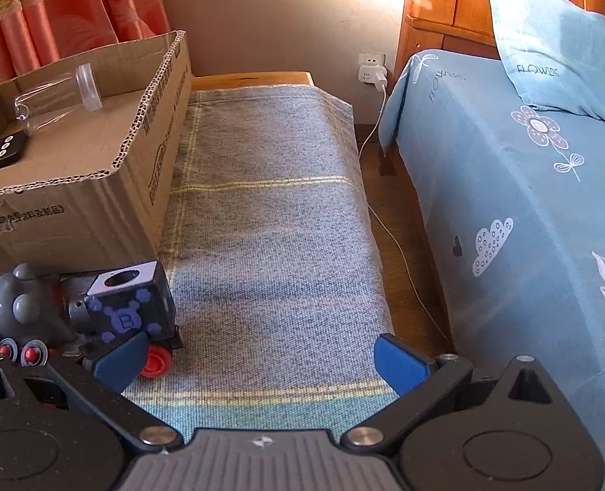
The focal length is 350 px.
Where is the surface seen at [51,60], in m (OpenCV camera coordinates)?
(-0.404, -0.315, 0.408)

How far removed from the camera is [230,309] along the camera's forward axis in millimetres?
189

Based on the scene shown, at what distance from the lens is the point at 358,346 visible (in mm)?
179

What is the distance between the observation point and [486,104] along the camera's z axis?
24.00 inches

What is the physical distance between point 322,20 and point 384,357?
1039mm

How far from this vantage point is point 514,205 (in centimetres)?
47.4

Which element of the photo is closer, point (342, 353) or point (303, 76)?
point (342, 353)

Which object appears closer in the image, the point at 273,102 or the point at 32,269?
the point at 32,269

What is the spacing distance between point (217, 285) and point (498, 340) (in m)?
0.49

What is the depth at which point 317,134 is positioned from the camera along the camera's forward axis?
0.30 meters

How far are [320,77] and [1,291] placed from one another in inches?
42.72

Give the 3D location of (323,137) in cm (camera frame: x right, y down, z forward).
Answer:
(2.0, -9.3, 29.4)

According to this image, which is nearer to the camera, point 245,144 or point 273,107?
point 245,144

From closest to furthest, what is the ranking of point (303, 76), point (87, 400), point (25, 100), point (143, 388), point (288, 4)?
point (87, 400), point (143, 388), point (25, 100), point (303, 76), point (288, 4)

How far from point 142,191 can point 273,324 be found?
101 millimetres

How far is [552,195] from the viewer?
1.465 ft

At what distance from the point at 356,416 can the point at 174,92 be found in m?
0.26

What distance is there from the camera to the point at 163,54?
0.31 m

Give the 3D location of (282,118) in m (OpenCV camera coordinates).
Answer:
(-0.017, -0.119, 0.313)

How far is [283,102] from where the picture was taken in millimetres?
330

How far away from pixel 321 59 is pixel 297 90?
764mm

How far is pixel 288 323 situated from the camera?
0.19 metres

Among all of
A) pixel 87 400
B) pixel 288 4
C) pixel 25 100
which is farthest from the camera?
pixel 288 4
